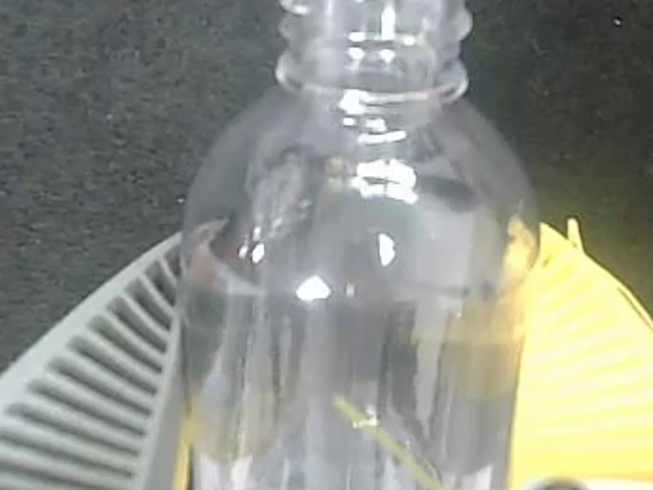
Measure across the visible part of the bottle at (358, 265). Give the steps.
Physical size: about 4.2 cm
Edges: (181, 265), (530, 265)
Apparent size = 530 - 181 = 349 px
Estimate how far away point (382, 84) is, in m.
0.097
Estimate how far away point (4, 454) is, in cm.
8.4
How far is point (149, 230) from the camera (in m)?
0.175
